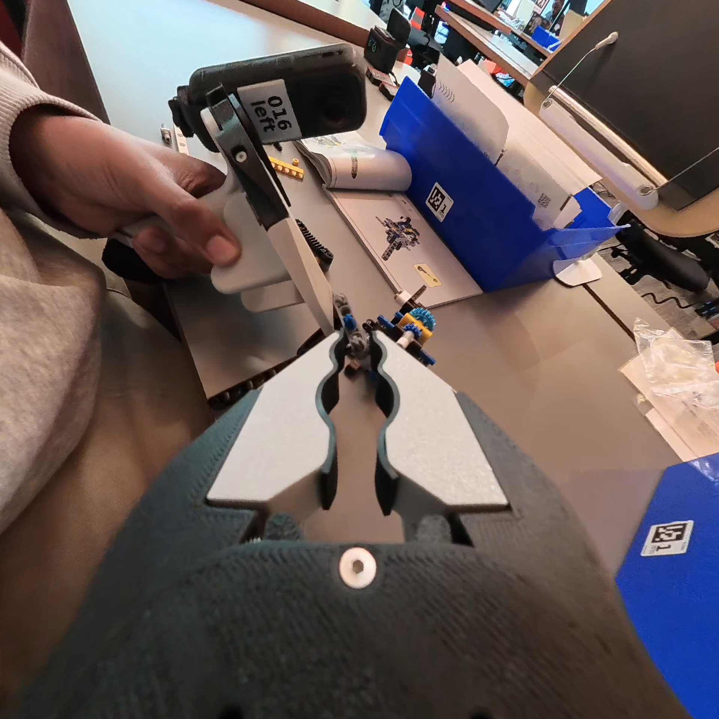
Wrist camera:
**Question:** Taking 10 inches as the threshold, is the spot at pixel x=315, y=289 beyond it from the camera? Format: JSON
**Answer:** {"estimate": false}

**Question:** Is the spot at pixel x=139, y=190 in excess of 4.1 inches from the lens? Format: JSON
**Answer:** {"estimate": true}

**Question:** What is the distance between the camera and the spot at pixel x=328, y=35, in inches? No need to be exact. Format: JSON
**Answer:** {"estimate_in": 27}

